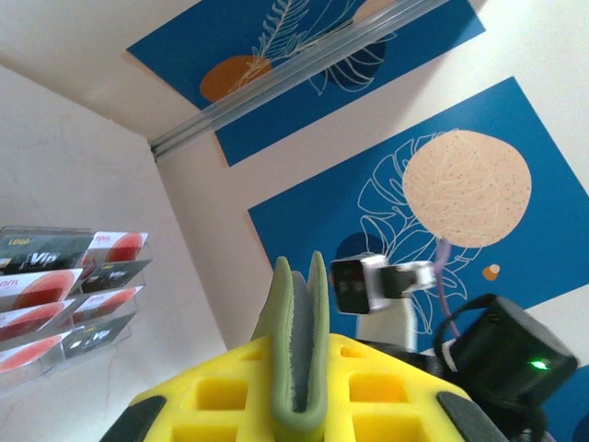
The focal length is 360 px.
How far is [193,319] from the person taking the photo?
65.0 centimetres

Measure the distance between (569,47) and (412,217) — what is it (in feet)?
1.47

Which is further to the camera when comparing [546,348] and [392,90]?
[392,90]

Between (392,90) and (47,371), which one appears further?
(392,90)

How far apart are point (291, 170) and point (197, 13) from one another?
35.3 cm

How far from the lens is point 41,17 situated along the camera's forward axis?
48.1 centimetres

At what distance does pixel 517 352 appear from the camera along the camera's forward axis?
23.9 cm

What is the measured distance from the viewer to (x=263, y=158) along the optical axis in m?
0.83

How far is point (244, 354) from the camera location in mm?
80

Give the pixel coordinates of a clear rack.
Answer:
(56, 354)

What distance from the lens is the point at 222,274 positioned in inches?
32.08

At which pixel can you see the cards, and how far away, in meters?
[63,285], 0.331 meters

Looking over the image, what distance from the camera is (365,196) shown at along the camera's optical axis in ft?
2.51

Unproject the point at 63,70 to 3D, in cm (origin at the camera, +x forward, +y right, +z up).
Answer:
(56.9, -36.7, 23.8)

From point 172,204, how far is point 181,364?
1.354ft

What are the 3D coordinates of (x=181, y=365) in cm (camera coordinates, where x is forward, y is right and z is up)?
(56.0, -17.6, -22.5)

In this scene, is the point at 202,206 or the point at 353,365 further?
the point at 202,206

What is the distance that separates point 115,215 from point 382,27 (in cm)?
65.8

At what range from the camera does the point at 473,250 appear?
27.82 inches
